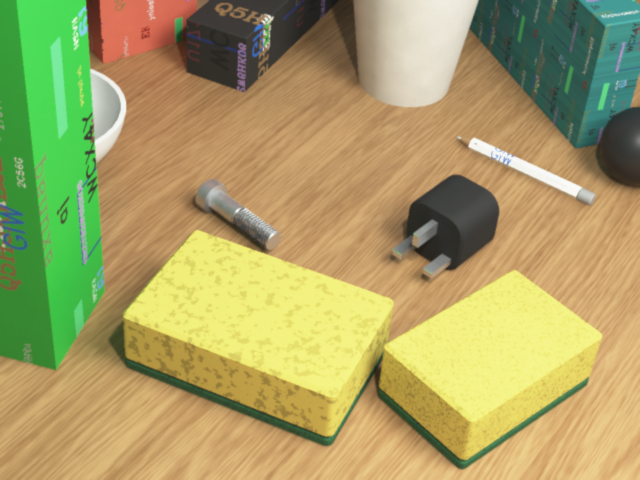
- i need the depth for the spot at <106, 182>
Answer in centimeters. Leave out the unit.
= 73.6
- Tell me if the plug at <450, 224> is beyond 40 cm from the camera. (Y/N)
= Y.
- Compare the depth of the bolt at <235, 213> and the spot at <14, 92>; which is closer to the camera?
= spot at <14, 92>
